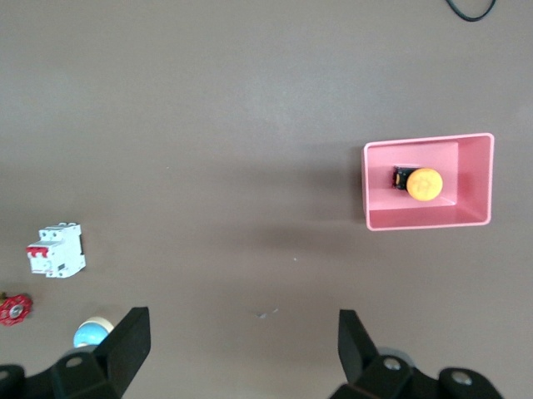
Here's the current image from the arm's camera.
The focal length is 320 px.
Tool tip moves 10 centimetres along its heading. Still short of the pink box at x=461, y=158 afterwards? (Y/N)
Y
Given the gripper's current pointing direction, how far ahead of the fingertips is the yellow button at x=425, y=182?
21.5 centimetres
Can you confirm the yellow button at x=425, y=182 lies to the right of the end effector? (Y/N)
Y
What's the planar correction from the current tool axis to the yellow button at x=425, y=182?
19.4 centimetres to the right / 5.6 centimetres up
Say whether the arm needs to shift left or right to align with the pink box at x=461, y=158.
right
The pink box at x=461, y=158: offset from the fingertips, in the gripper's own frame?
27.1 centimetres to the right / 8.5 centimetres up / 27.3 centimetres forward
